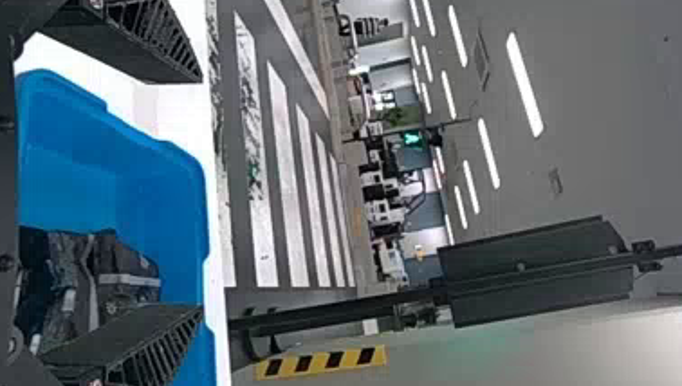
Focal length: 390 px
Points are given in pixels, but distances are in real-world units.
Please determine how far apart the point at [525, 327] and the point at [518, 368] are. 0.24 metres
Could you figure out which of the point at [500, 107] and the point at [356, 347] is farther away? The point at [500, 107]
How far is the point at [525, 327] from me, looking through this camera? 2.21 metres
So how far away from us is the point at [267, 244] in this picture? 2.99 metres
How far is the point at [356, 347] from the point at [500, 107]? 4.50 metres
